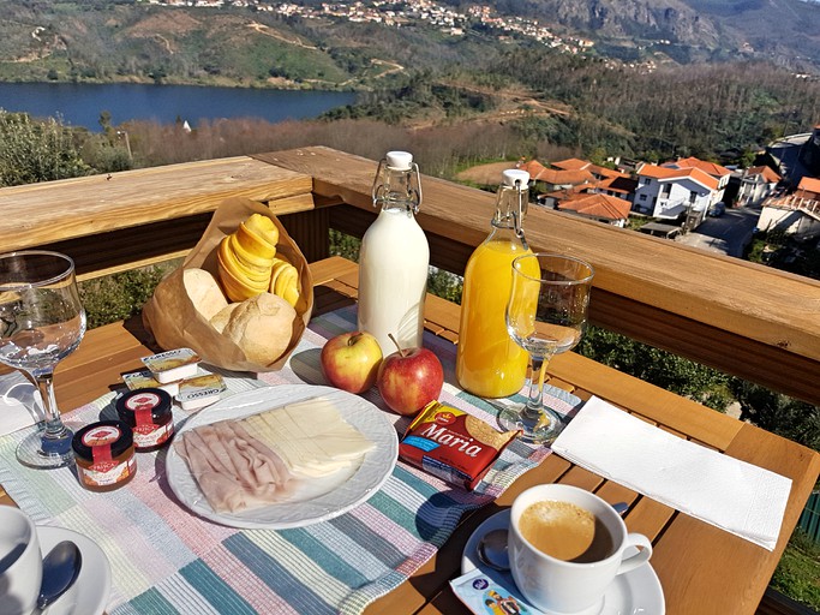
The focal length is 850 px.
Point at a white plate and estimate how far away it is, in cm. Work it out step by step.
Pixel: (309, 490)
Endpoints: (169, 476), (397, 447)
Apparent size = √((397 - 169)² + (476 - 447)²) = 230 px
Actual size ≈ 19.9 cm
Depth = focal length × actual size / apparent size = 850 × 19.9 / 230 = 73.5 cm
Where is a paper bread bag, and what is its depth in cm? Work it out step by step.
Pixel: (195, 326)
Endpoints: (171, 348), (281, 224)
Apparent size = √((281 - 171)² + (348 - 224)²) = 166 px
Actual size ≈ 18.2 cm
Depth = focal length × actual size / apparent size = 850 × 18.2 / 166 = 93.2 cm
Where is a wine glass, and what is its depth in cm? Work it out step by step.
Pixel: (544, 330)
Endpoints: (530, 441), (554, 256)
Apparent size = √((554 - 530)² + (441 - 256)²) = 187 px
Actual size ≈ 17.8 cm
Depth = focal length × actual size / apparent size = 850 × 17.8 / 187 = 80.9 cm
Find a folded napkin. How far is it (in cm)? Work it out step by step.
Pixel: (677, 472)
Endpoints: (567, 427), (780, 515)
Apparent size = √((780 - 567)² + (515 - 427)²) = 230 px
Actual size ≈ 22.0 cm
Depth = focal length × actual size / apparent size = 850 × 22.0 / 230 = 81.3 cm
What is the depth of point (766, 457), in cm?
85.1
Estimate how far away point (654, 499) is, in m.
0.772
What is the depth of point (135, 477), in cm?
74.7
